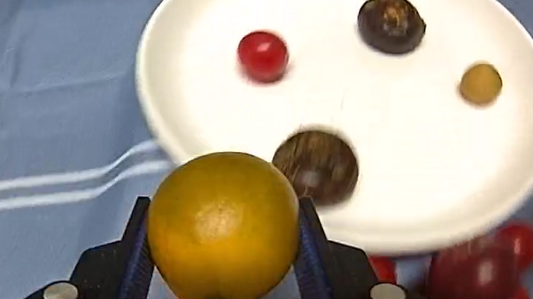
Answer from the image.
If the dark brown fruit at (320,161) were picked up and set down at the white oval plate at (445,168), which way would it have moved across the image: left or right? Return JSON.
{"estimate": "right"}
In the picture, would the white oval plate at (445,168) be moved right or left to get to the red tomato at (263,53)? Return JSON.
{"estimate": "left"}
Quick check: is the red tomato at (263,53) more than 7cm wide? Return JSON.
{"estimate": false}
Quick one: in the image, is the red tomato at (263,53) down or up from the dark brown fruit at (320,161)? Return JSON.
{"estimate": "up"}
